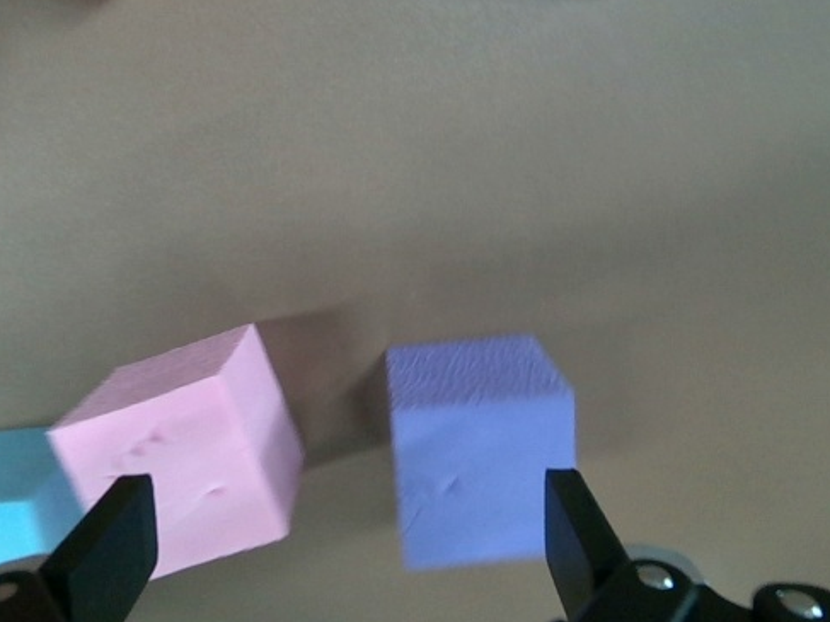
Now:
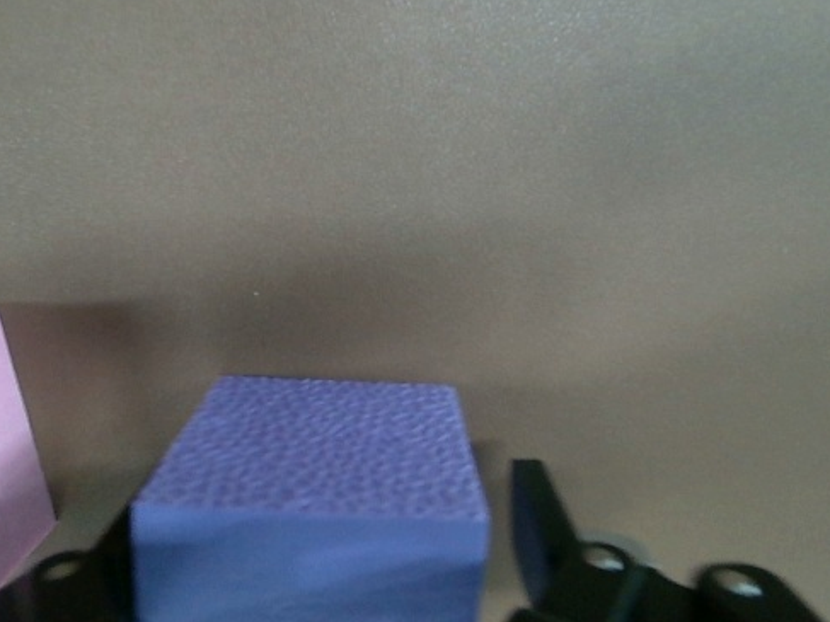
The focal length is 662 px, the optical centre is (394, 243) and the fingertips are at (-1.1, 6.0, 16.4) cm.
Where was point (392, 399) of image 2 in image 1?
[498, 346]
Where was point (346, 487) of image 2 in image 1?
[494, 391]
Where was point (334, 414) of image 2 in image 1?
[469, 358]
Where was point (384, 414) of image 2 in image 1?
[497, 355]
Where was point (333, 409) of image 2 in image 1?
[466, 355]
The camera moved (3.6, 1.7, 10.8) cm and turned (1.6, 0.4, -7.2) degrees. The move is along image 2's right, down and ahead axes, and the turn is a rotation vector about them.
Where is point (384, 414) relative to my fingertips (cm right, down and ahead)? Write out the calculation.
In image 1: (497, 355)
Lens distortion: small
Without the rotation = (497, 355) rotated by (-1.6, -0.4, 7.2) degrees = (477, 386)
Parallax in x = 477 − 384 = 93 px
Pixels from centre = 477 − 394 = 83 px
Depth = (focal length × move right − pixels from centre × move ahead) / parallax = (662 × 3.6 − 83 × 10.8) / 93 = (2383.2 − 896.4) / 93 = 1486.8 / 93 = 16.0 cm
Right of the camera = (x − centre x) × depth / focal length = (384 − 394) × 16.0 / 662 = -0.2 cm
Down from the camera = (y − centre y) × depth / focal length = (414 − 243) × 16.0 / 662 = 4.1 cm
From the fingertips = (right, down, depth) − fingertips = (-0.2, 4.1, 16.0) − (-1.1, 6.0, 16.4) = (0.9, -1.9, -0.4) cm
Between the fingers? no
